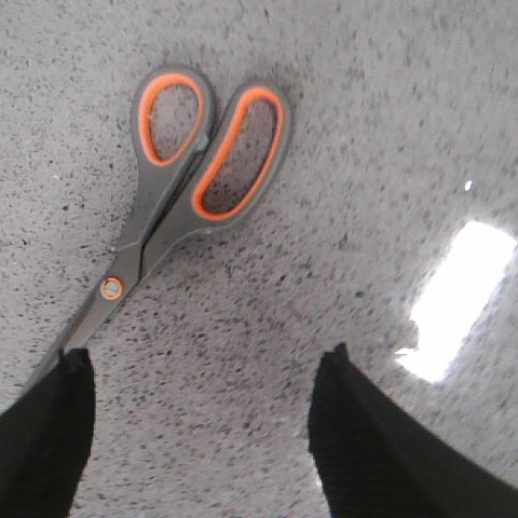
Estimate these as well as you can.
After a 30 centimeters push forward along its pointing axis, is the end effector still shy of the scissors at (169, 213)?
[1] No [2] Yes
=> [1]
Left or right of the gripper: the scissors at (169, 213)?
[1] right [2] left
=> [2]
